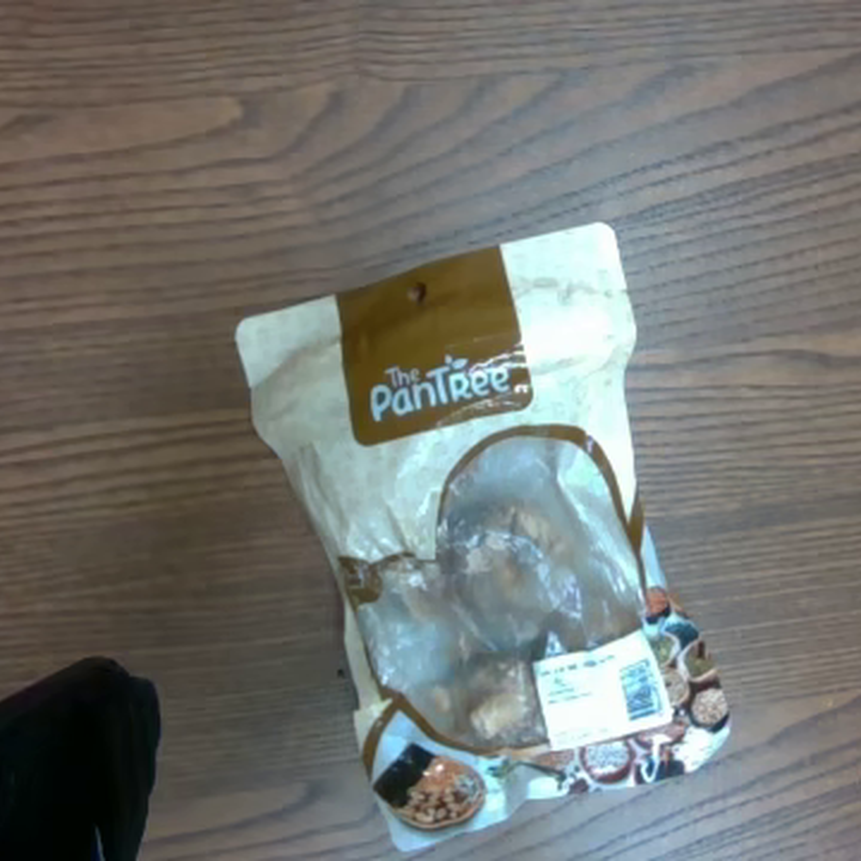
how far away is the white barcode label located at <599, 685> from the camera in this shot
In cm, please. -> 30.1 cm
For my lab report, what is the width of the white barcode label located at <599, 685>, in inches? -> 1.8 in
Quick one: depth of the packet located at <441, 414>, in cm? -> 29.1 cm
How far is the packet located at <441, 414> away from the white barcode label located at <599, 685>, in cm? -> 12.1 cm
